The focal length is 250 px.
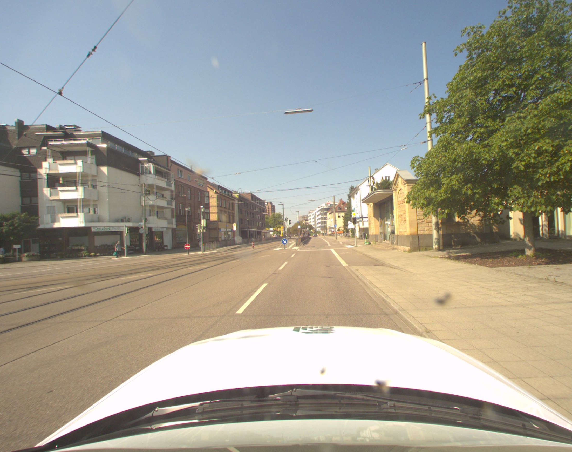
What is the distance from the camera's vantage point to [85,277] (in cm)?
1280

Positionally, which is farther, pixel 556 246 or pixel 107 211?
pixel 107 211

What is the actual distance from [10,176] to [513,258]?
147ft

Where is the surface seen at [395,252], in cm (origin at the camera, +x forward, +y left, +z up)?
(1630, -742, -176)

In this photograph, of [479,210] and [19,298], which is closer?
[19,298]

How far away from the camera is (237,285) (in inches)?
314

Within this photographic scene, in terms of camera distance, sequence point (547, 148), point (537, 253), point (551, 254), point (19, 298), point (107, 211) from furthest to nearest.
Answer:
point (107, 211), point (537, 253), point (551, 254), point (19, 298), point (547, 148)

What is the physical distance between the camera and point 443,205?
933 centimetres

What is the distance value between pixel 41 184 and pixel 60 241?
6616 mm

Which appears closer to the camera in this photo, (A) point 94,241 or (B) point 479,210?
(B) point 479,210

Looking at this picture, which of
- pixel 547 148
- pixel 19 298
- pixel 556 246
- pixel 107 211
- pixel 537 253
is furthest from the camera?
pixel 107 211

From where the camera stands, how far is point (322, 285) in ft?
24.1

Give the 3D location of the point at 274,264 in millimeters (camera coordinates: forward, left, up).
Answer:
(13487, 511, -2022)

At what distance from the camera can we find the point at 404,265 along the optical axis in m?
10.3

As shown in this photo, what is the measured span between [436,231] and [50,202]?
39.0 metres

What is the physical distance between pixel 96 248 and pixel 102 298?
91.1 feet

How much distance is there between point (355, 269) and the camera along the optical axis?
1007 centimetres

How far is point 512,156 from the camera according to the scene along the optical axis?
671cm

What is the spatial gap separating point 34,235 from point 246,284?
116 ft

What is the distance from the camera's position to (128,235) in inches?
1304

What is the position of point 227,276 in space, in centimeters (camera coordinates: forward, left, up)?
(1019, 222, -196)

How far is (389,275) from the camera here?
8161 mm

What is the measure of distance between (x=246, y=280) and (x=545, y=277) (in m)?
8.56
